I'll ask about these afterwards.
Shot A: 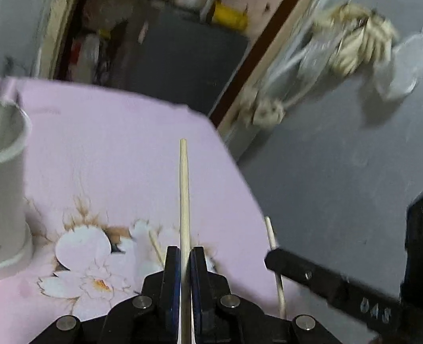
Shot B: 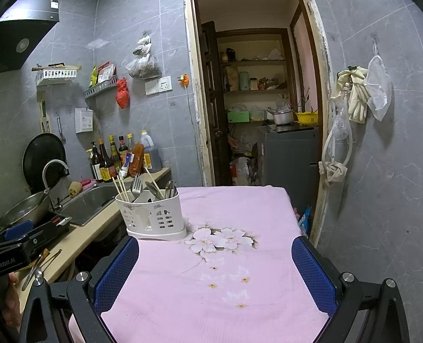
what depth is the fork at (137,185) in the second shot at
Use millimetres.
Roughly 470 mm from the viewpoint.
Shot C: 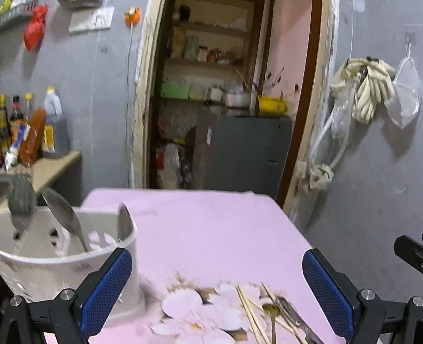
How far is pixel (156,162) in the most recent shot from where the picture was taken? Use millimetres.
Around 1633 mm.
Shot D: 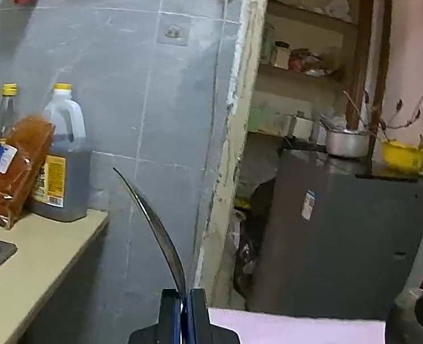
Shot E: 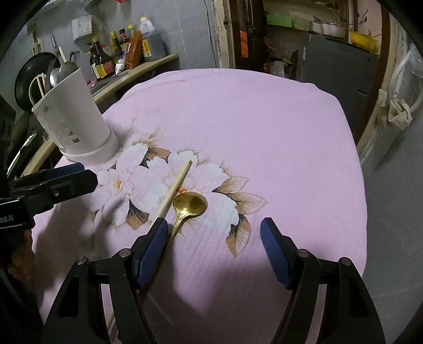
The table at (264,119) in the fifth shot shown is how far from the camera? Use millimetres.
195 mm or so.
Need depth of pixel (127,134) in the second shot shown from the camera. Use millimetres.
Depth: 1099 mm.
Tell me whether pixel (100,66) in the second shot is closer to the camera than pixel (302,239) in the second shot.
Nope.
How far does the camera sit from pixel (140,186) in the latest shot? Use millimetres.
It's about 149 mm away.
